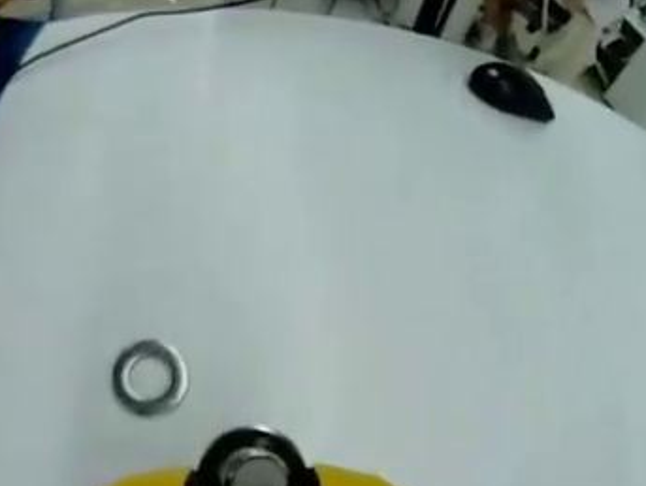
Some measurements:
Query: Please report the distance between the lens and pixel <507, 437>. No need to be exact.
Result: 0.19 metres.
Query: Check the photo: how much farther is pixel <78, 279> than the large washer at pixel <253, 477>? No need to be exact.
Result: 0.07 metres.
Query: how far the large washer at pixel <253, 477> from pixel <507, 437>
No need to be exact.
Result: 0.16 metres.
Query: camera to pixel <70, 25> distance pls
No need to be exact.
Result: 0.30 metres.
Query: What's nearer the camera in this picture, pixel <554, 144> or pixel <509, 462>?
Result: Pixel <509, 462>.
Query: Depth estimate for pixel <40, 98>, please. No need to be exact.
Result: 0.24 metres.
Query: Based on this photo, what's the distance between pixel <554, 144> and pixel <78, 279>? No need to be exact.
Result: 0.44 metres.
